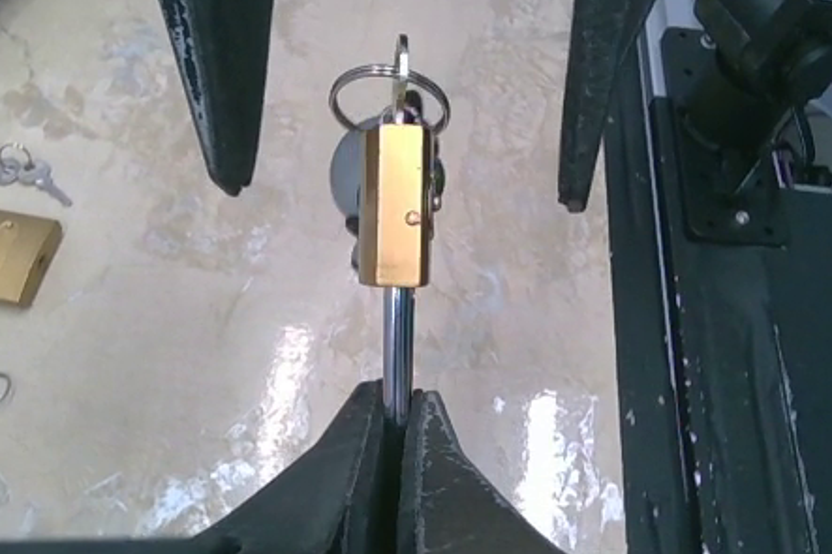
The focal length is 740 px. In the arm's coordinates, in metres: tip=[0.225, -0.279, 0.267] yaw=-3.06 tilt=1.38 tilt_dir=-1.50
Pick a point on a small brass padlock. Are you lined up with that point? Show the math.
Small brass padlock: pixel (395, 205)
Spot straight below the gripper: (399, 406)
Offset right in the image ≈ -0.003 m
Offset up in the image ≈ 0.018 m
Image right, in the arm's axes = (cos(yaw), sin(yaw)) = (cos(-3.06), sin(-3.06)) = (-0.997, -0.082)
Image up, in the arm's axes = (-sin(yaw), cos(yaw)) = (0.082, -0.997)
Move = offset right × image right + offset up × image up = -0.003 × (-0.997, -0.082) + 0.018 × (0.082, -0.997) = (0.004, -0.018) m
Target = tip + move = (0.225, -0.279) + (0.004, -0.018) = (0.229, -0.297) m
Distance to move = √(0.004² + (-0.018)²) = 0.018 m
Lined up (within 0.02 m)? 0.018 < 0.02, so yes
